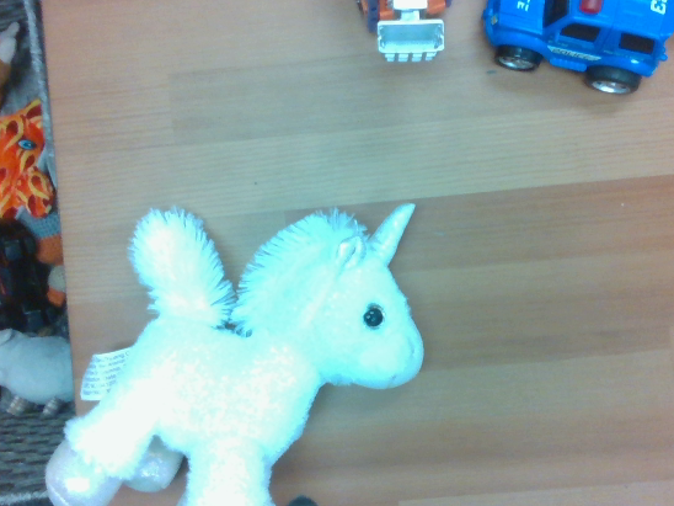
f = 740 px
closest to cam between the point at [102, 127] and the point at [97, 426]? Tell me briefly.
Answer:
The closer one is the point at [97, 426].
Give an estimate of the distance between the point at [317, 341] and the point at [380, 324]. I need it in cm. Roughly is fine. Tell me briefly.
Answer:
I'd say 3 centimeters.
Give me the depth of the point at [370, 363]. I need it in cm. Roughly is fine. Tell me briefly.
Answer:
37 centimeters or so.
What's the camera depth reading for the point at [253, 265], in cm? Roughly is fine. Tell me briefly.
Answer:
It's about 39 centimeters away.
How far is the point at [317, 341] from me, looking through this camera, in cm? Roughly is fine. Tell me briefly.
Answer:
Looks like 37 centimeters.
